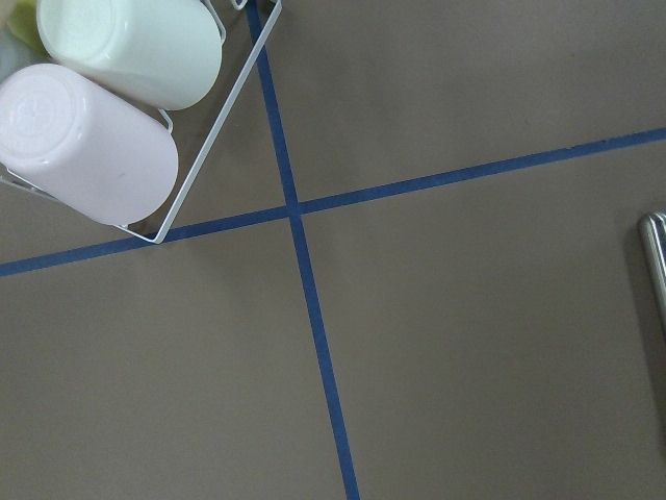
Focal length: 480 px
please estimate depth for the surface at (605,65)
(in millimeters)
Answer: roughly 406 mm
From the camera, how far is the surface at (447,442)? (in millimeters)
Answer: roughly 380 mm
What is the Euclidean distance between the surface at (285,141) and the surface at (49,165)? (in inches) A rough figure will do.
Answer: roughly 8 in
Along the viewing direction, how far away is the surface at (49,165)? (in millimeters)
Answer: roughly 233 mm
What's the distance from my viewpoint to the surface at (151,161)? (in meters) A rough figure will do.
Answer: roughly 0.28 m
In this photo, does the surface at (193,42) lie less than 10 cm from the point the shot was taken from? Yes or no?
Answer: no
